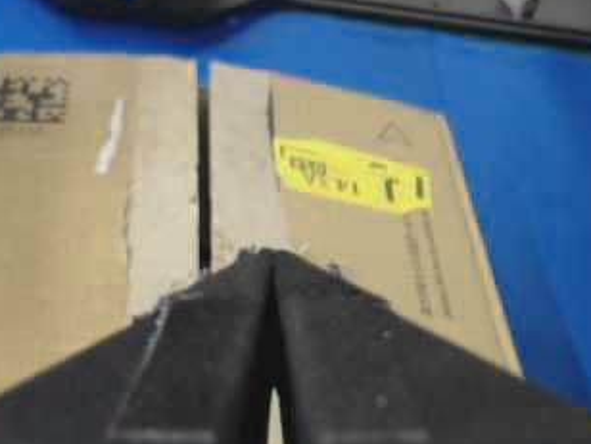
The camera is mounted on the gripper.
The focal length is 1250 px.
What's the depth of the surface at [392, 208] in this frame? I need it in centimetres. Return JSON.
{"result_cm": 45.0}
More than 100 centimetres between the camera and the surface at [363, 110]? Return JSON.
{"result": false}
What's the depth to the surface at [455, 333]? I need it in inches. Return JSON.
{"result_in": 15.8}
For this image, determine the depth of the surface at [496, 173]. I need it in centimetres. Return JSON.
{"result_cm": 68.4}
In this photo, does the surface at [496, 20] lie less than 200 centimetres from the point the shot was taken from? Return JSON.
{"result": true}
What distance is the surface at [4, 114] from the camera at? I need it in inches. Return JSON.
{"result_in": 17.6}
